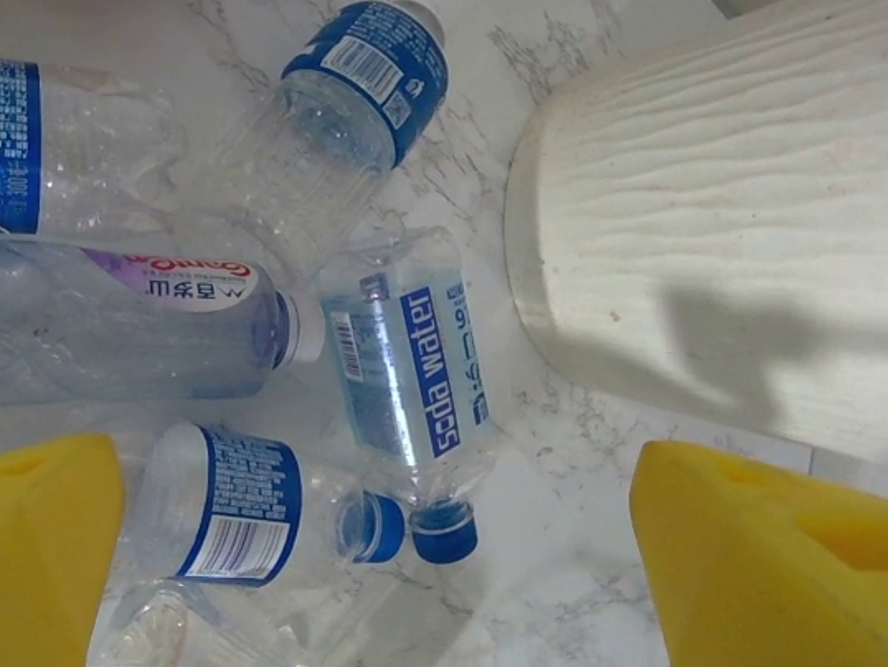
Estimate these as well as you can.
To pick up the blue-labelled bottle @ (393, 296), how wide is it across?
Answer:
6.3 cm
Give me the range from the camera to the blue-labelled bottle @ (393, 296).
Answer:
27.4 cm
